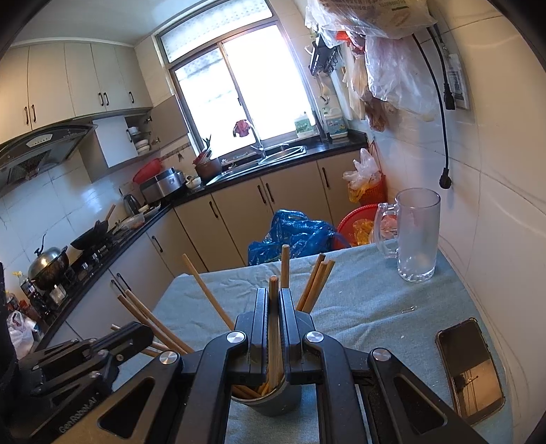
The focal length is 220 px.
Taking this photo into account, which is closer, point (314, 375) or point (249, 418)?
point (314, 375)

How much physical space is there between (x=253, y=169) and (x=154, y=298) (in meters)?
1.052

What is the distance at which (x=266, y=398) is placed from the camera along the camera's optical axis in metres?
0.159

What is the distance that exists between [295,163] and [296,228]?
621 millimetres

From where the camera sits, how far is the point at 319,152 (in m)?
1.245

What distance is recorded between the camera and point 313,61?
3.748ft

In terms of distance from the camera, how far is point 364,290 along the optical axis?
1.156 feet

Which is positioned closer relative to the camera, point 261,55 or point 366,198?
point 366,198

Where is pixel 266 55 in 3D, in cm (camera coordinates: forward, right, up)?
(150.5, -4.6, 149.1)

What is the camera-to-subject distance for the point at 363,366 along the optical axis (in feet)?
0.200

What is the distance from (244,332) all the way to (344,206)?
4.527 ft

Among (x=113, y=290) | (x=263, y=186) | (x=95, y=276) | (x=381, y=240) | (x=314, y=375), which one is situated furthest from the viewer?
(x=263, y=186)

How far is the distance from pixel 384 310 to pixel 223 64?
216.2 cm

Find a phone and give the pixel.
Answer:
(470, 368)

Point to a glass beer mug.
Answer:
(414, 237)

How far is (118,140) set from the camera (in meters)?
1.315

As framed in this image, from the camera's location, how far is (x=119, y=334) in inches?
4.46

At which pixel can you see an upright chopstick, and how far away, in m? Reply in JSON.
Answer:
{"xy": [273, 301], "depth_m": 0.115}

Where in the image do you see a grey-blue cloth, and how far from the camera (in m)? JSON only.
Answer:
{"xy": [361, 305], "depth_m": 0.327}

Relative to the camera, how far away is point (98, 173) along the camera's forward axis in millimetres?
1238

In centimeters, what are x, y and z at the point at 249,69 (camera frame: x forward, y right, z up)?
(158.0, -20.0, 137.9)
